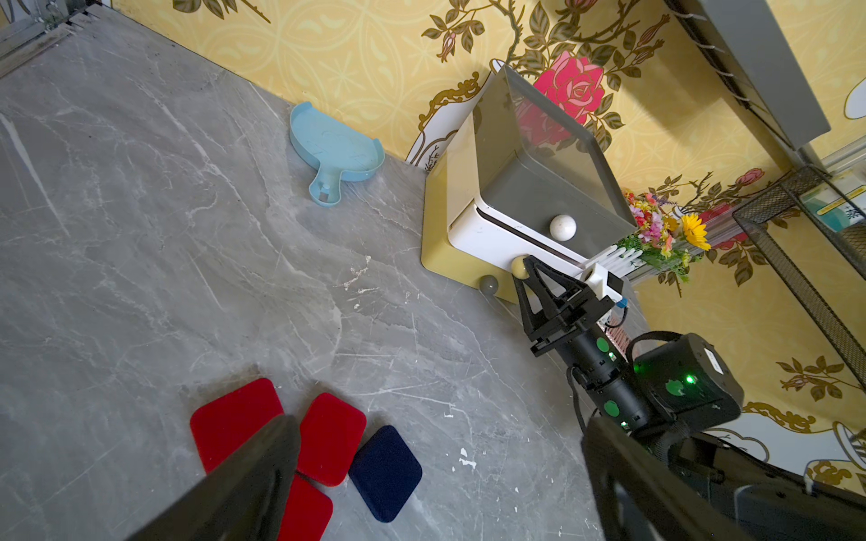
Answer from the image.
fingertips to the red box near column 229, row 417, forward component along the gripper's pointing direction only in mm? Around 99 millimetres
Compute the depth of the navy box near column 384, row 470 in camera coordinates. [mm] Around 275 millimetres
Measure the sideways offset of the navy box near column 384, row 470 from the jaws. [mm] Left: 47 millimetres
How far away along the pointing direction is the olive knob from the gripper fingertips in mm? Around 292 millimetres
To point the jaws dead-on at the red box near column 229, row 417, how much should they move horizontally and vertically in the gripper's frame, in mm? Left: 163 millimetres, down: 122 millimetres
